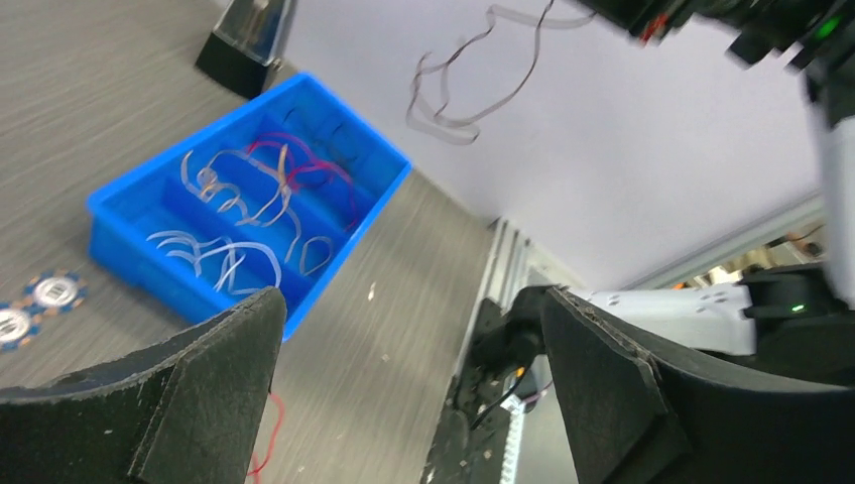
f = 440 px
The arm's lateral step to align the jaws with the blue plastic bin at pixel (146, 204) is 278 mm left.
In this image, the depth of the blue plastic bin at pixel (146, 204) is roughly 434 mm.
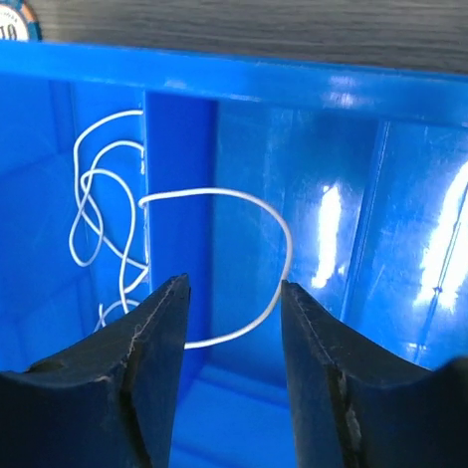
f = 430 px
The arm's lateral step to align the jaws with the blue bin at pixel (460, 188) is 98 mm right.
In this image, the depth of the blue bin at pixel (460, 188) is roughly 187 mm.
